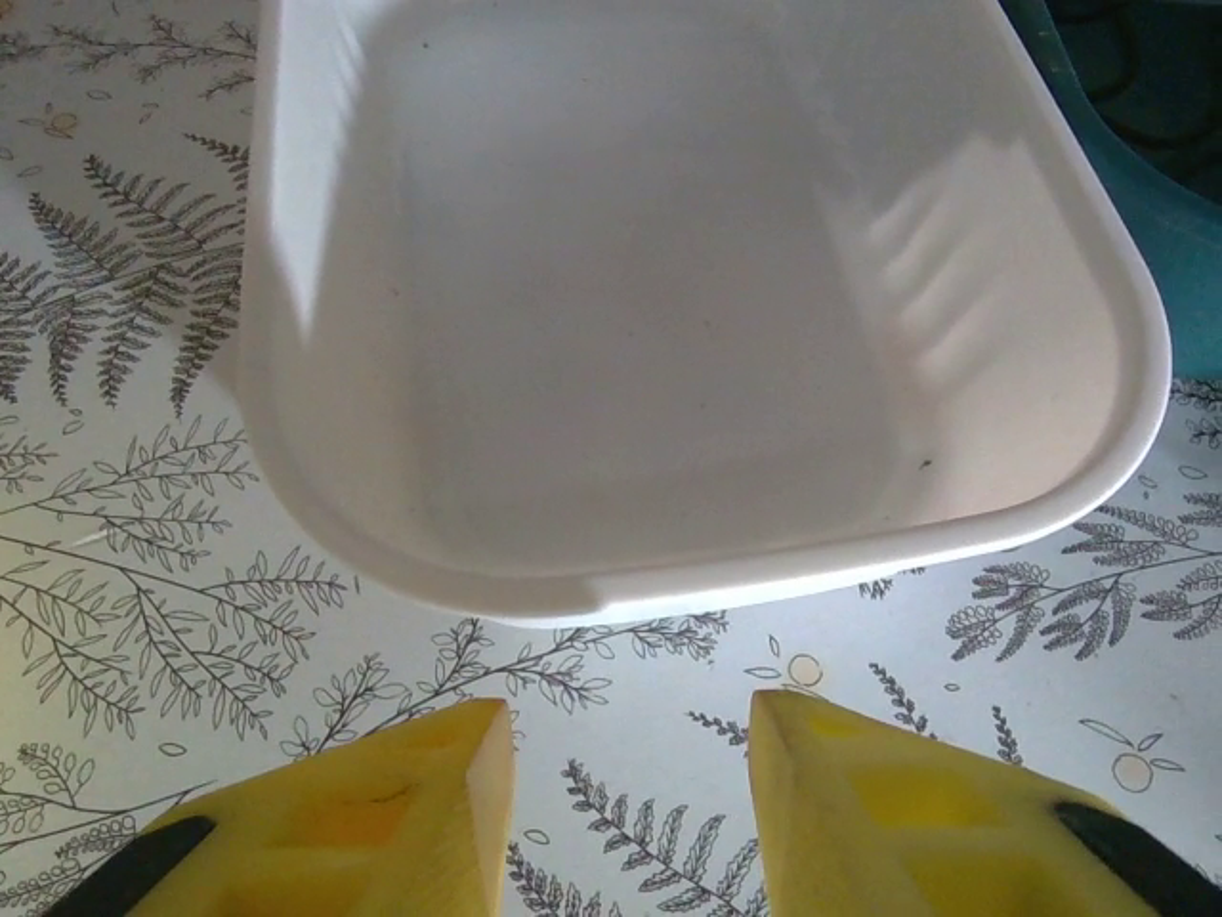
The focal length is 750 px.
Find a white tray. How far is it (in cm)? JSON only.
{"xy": [659, 306], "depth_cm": 20.6}
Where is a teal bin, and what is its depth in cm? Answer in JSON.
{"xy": [1173, 220], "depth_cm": 14.8}
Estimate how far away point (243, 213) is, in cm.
21.9
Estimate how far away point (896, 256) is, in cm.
20.7
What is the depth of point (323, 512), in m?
0.112
